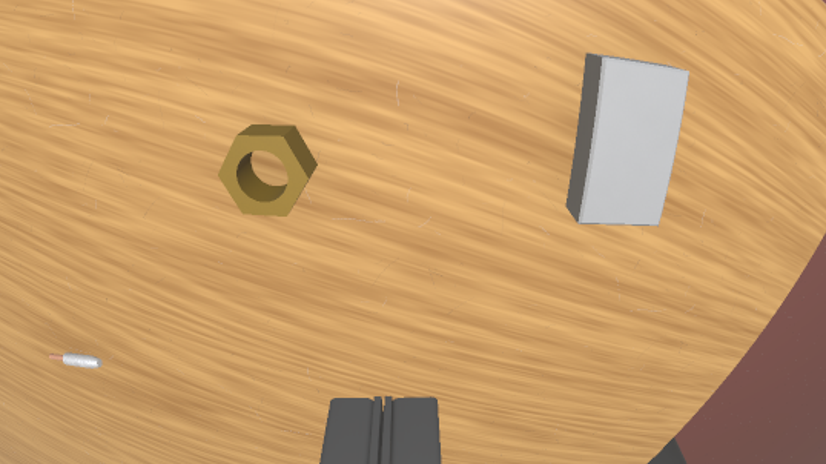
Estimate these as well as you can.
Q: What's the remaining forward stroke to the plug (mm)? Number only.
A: 92
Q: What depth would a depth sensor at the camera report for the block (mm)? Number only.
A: 153
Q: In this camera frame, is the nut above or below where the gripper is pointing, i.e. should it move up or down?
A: up
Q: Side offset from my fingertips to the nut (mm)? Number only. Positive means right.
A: -58
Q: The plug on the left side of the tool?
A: Yes.
